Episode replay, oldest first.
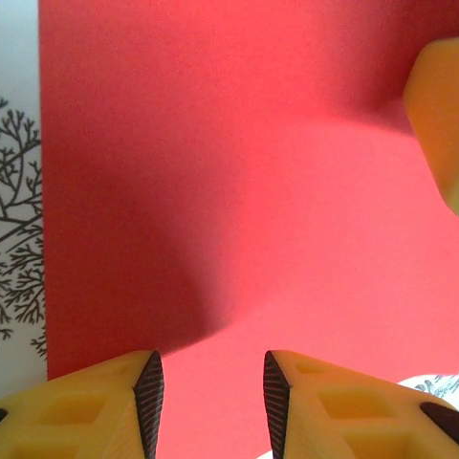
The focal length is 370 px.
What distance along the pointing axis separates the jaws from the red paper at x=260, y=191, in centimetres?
About 2.2 centimetres.

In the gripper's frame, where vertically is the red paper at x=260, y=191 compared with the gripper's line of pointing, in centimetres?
Looks like 3.9 centimetres up.

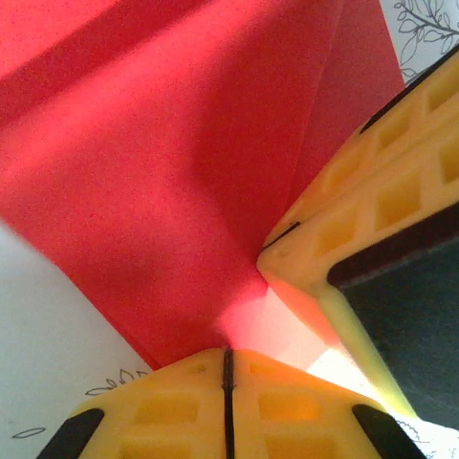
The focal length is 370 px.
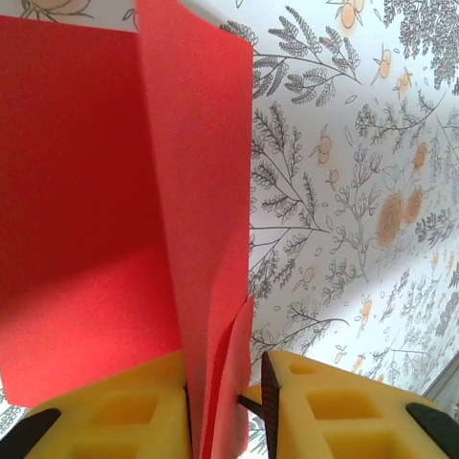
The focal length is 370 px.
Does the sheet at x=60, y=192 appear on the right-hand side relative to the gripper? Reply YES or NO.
NO.

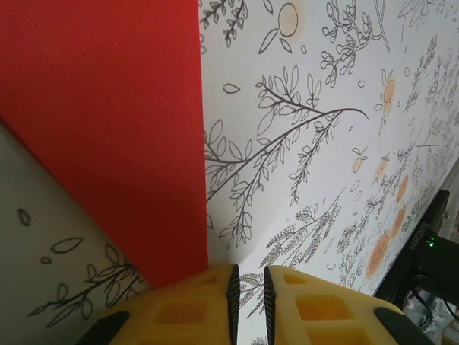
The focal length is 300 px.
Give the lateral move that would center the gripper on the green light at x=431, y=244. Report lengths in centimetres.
About 20.0 centimetres to the right, I think.

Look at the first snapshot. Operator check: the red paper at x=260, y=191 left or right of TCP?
It's right for the red paper at x=260, y=191.

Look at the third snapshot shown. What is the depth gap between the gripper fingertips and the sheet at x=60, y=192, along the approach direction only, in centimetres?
2.4 centimetres in the pointing direction.

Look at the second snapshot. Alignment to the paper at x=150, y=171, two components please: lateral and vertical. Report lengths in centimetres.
The offset is 1.6 centimetres to the left and 4.9 centimetres up.

